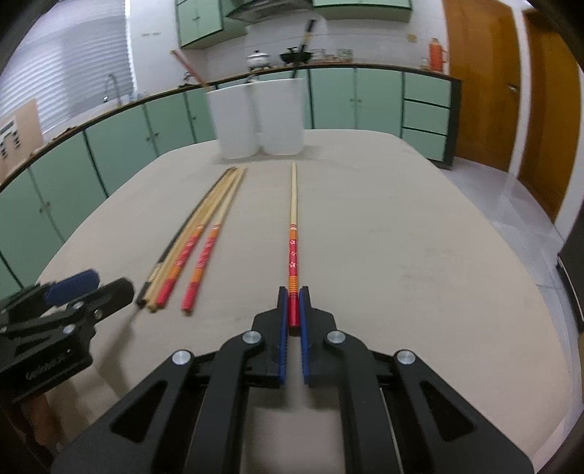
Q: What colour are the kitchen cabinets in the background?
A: The kitchen cabinets are pale green.
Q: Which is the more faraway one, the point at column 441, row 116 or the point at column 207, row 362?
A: It would be the point at column 441, row 116.
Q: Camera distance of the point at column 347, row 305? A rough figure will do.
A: The point at column 347, row 305 sits about 12 centimetres away.
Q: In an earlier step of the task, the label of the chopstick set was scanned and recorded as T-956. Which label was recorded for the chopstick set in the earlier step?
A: The label recorded for the chopstick set was T-956.
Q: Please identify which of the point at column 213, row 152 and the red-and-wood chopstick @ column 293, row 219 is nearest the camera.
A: Going with the red-and-wood chopstick @ column 293, row 219.
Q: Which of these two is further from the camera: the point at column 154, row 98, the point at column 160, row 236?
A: The point at column 154, row 98, I'd say.
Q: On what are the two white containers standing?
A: The two white containers are standing on the table.
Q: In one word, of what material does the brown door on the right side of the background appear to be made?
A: Wood
